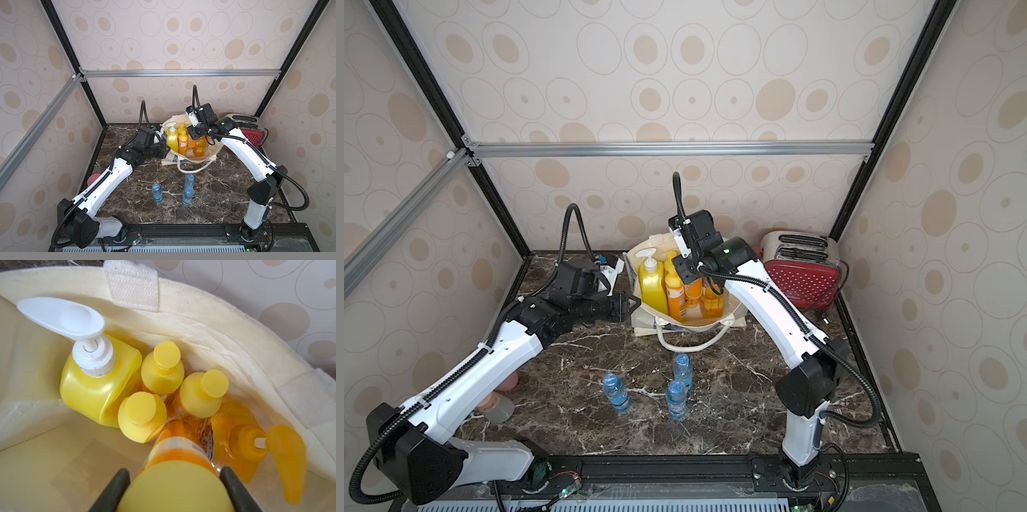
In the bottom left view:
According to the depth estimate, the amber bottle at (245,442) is 171 mm from the camera.
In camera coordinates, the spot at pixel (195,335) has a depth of 166 mm.
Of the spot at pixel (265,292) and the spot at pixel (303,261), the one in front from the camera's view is the spot at pixel (303,261).
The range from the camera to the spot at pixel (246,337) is 133 mm.
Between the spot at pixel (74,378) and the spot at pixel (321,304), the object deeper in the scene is the spot at pixel (321,304).
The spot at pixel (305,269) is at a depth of 288 mm.
